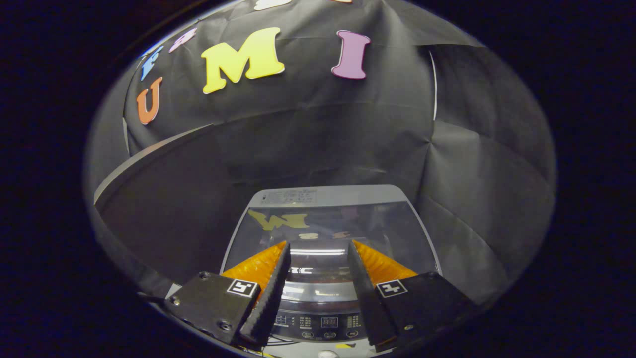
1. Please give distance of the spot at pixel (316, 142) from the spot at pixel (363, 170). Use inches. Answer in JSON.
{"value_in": 9.5}
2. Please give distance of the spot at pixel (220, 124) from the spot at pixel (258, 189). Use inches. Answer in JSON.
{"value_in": 14.7}
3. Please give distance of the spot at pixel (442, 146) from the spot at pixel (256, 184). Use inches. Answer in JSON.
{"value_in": 31.1}
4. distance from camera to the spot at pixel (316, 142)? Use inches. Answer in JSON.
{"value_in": 23.6}
